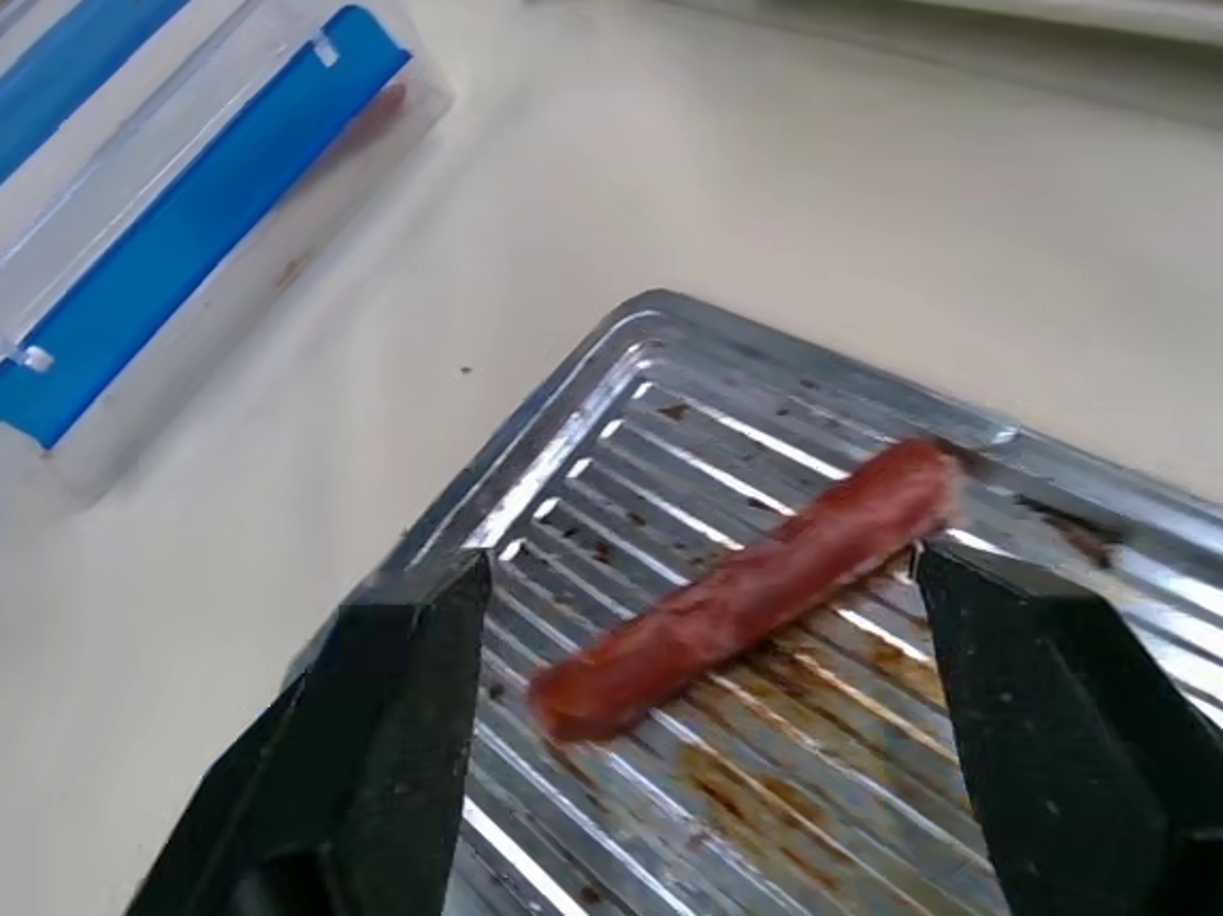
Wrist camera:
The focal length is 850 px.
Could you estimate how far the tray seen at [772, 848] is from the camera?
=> Roughly 14.1cm.
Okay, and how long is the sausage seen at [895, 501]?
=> Roughly 9.3cm.
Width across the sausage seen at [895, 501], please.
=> Roughly 1.7cm.
